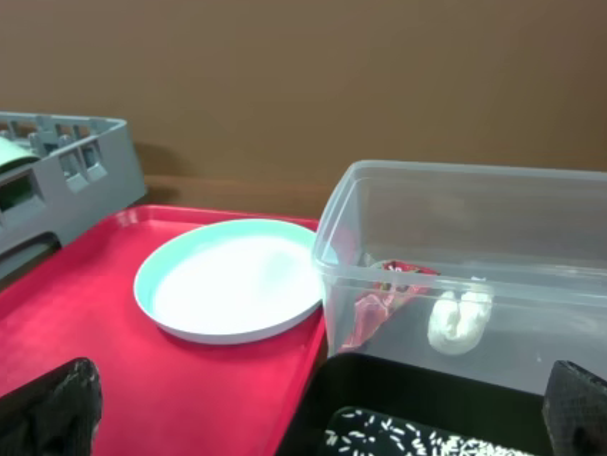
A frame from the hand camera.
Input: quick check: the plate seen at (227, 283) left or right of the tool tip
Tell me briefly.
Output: The plate seen at (227, 283) lies to the gripper's left.
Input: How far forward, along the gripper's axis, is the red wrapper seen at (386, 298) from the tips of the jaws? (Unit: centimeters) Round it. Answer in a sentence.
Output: In the gripper's forward direction, the gap from the tips to the red wrapper seen at (386, 298) measures 16 cm.
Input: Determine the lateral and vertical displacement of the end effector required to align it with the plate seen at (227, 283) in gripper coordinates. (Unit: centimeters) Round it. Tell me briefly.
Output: You'd move 9 cm left and 17 cm down.
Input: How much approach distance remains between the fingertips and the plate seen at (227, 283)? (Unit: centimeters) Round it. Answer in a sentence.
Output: The fingertips would draw level with the plate seen at (227, 283) after a forward move of 30 cm.
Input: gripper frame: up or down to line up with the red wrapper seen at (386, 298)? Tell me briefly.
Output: The gripper should go down.
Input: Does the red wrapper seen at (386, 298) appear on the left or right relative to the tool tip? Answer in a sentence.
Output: The lateral correction needed for the red wrapper seen at (386, 298) is to the right.
